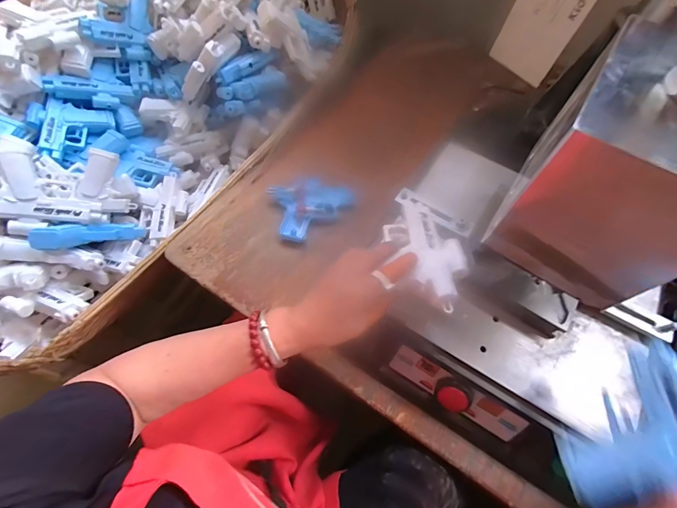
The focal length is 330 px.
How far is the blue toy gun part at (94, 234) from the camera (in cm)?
54.6
